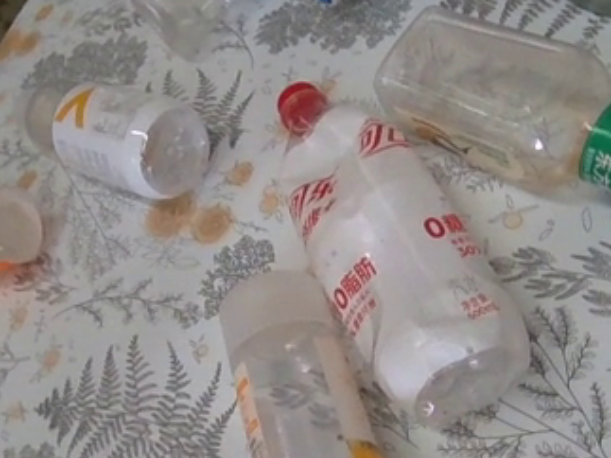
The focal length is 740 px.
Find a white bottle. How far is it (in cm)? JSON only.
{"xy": [405, 265], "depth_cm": 34.3}
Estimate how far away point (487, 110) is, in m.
0.351
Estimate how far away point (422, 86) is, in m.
0.373
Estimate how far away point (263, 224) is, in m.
0.463
